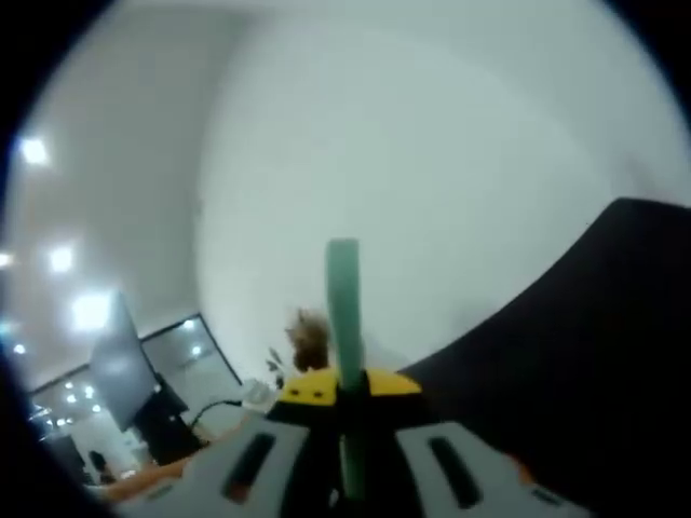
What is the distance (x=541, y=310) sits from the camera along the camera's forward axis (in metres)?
0.264

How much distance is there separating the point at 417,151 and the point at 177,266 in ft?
7.420

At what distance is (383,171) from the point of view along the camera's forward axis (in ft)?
1.628

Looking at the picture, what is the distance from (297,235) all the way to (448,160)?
1.725 ft

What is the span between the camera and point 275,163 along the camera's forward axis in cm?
71.1

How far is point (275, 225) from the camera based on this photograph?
80.0 centimetres

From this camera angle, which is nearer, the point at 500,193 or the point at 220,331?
the point at 500,193

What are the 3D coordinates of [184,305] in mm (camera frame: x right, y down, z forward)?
(-2002, 531, 2083)

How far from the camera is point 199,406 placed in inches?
67.81

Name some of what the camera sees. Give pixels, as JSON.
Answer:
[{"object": "broom", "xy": [344, 324]}]

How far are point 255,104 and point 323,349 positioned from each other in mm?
983

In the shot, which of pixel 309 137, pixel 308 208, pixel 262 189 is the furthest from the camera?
pixel 262 189

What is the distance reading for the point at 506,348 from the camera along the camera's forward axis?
277 millimetres

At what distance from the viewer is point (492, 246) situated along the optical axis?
1.322ft

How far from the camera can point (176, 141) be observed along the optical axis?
1001 mm

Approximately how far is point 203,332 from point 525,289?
308.2 centimetres

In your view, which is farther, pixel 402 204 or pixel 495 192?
pixel 402 204

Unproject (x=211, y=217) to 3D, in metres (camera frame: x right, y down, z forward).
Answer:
(-0.907, -0.275, 1.214)
